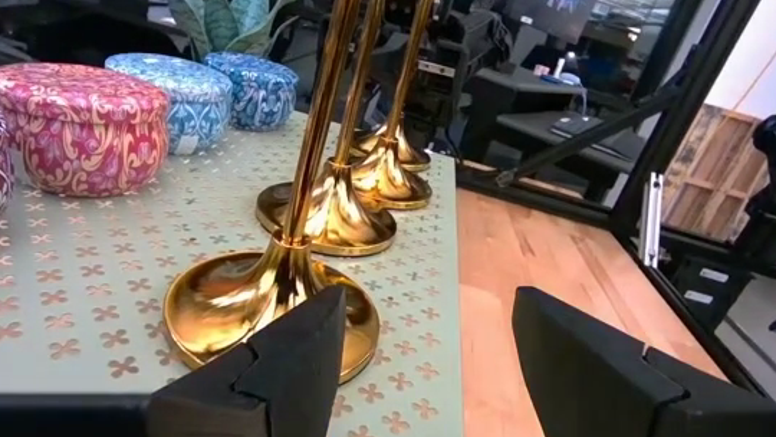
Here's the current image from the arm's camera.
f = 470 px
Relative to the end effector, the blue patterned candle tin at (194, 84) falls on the left.
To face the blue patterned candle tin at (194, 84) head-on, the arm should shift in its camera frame up.
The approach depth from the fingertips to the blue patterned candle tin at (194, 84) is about 15.9 centimetres.
